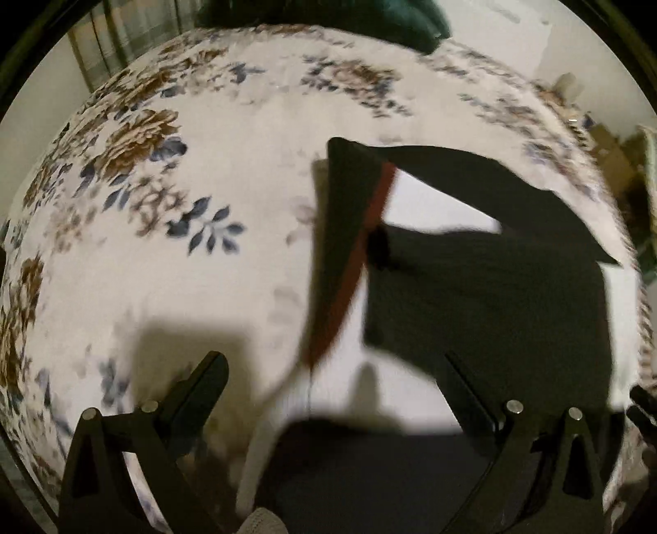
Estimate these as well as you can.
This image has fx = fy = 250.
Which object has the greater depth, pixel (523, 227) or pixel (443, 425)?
pixel (523, 227)
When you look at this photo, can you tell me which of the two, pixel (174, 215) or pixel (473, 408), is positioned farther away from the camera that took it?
pixel (174, 215)
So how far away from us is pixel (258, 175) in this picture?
21.5 cm
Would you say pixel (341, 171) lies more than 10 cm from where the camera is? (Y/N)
Y
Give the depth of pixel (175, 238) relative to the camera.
18.5 cm
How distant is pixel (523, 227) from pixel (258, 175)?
29.1 cm
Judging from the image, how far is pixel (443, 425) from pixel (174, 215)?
27.8 cm
